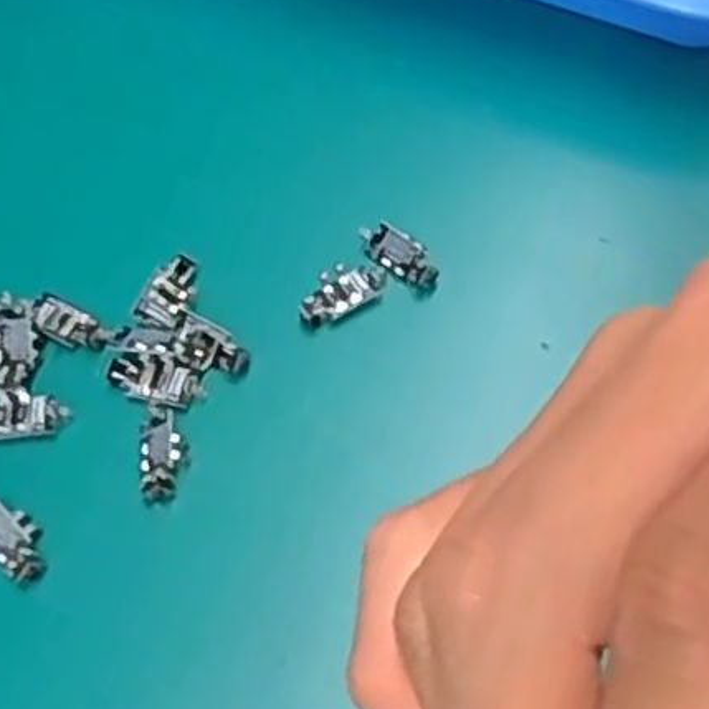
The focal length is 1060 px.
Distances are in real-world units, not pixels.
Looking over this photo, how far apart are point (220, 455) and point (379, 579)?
0.512 ft

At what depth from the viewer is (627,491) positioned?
4.35 inches

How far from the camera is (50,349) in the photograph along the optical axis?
0.304 m

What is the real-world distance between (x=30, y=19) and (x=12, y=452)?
0.172 m

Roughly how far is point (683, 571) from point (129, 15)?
34.1 cm

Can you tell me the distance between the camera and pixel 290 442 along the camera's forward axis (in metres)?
0.296

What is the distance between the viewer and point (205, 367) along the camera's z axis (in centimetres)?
29.6

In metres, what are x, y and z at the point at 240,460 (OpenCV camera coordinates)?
(-0.030, 0.029, 0.293)

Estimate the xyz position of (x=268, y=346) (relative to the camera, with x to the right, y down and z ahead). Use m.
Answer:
(-0.023, -0.002, 0.305)

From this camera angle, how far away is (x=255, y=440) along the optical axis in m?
0.295

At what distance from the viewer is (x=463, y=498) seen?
14.2 centimetres

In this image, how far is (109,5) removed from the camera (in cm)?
39.0

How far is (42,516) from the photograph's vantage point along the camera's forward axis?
0.922 ft

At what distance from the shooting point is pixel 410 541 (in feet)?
0.464

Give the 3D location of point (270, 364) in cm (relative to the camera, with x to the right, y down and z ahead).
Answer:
(-2.3, 0.3, 30.2)
